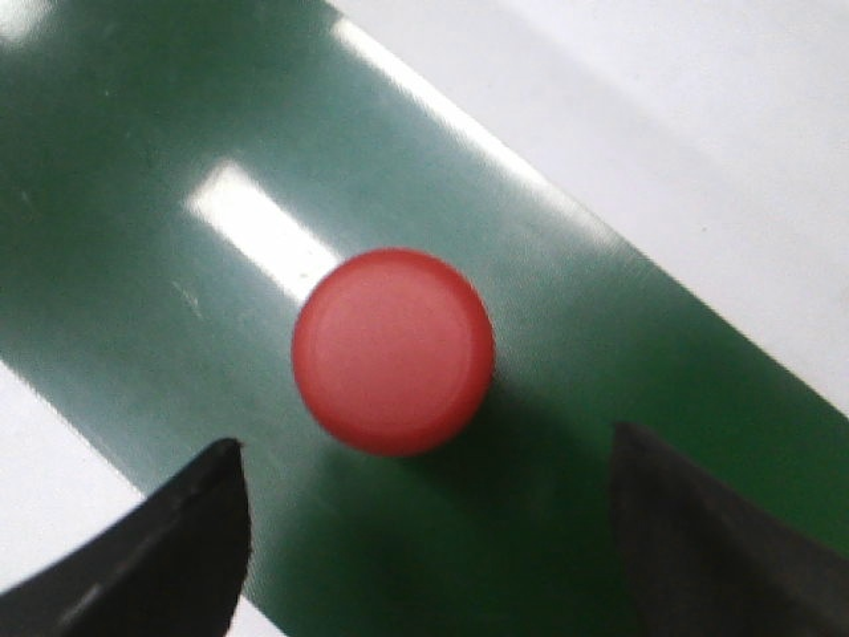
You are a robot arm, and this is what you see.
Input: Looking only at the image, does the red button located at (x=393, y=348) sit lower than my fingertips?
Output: No.
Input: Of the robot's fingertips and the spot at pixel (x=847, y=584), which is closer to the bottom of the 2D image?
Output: The spot at pixel (x=847, y=584) is nearer the bottom of the 2D image than the robot's fingertips.
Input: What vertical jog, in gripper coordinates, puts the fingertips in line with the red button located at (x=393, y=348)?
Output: The gripper should go 2.3 cm up.
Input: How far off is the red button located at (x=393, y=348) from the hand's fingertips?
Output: 2.5 cm in a straight line.
